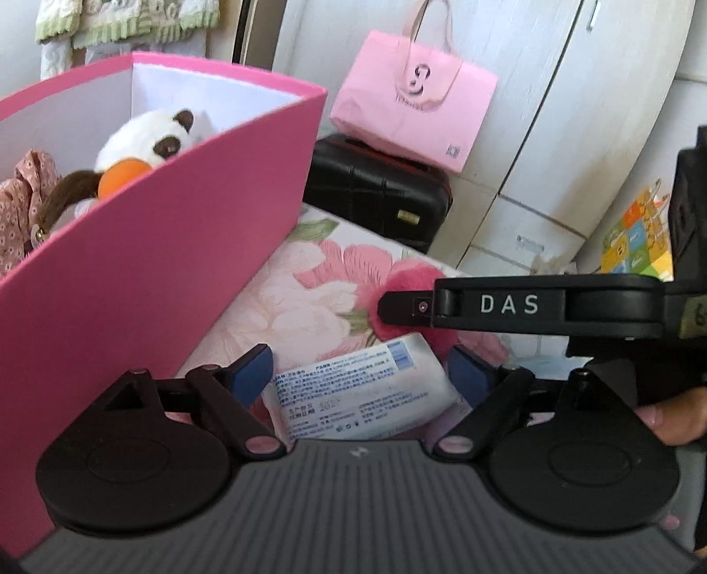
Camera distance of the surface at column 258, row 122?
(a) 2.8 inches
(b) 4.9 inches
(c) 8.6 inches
b

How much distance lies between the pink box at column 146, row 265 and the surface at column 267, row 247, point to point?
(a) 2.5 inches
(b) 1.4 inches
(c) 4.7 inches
c

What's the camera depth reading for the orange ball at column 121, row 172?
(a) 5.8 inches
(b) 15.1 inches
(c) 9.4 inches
a

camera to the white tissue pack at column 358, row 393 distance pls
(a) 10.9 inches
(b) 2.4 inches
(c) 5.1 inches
c

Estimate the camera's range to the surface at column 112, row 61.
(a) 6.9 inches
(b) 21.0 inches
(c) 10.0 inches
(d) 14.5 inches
a

